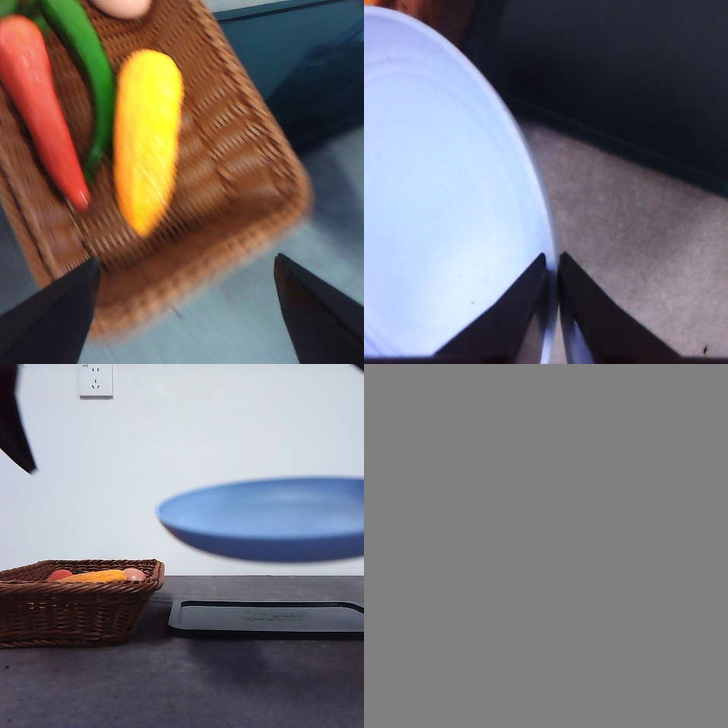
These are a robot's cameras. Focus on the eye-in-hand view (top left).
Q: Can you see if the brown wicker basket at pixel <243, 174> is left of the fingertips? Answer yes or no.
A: No.
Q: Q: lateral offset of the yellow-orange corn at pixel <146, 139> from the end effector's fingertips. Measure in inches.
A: Best guess: 1.2 inches left.
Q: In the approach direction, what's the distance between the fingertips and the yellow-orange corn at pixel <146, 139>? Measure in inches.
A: 5.3 inches forward.
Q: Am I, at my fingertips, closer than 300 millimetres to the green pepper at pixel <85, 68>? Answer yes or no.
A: Yes.
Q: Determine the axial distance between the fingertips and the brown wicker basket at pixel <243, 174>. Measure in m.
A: Something like 0.169 metres.
